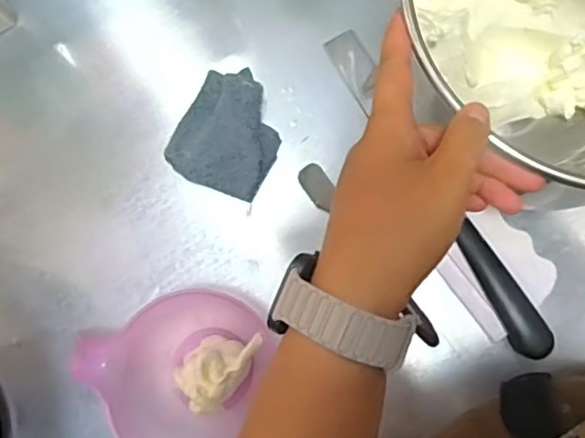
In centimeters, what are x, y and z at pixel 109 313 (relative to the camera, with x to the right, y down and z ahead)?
(-15.2, 7.6, 52.0)

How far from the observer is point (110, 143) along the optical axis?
535 millimetres

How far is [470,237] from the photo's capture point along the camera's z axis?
495 mm

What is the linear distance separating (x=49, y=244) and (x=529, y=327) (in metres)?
0.407

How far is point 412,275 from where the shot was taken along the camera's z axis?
26.3cm

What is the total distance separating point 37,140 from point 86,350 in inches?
8.25

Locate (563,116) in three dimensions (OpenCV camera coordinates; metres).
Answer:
(0.232, -0.089, 0.496)

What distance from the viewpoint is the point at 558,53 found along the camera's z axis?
47.2cm

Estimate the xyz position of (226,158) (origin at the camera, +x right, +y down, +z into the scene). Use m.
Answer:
(-0.055, -0.054, 0.508)

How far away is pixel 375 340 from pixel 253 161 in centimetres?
28.3

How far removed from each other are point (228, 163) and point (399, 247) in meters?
0.274

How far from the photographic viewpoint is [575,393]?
41.5 cm

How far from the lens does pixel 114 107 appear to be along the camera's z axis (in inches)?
20.98

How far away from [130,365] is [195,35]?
0.640 metres

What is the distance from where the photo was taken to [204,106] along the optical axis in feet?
1.662

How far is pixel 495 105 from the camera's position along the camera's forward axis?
474 millimetres

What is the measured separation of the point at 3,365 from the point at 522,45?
507mm

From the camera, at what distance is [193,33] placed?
95.9 cm
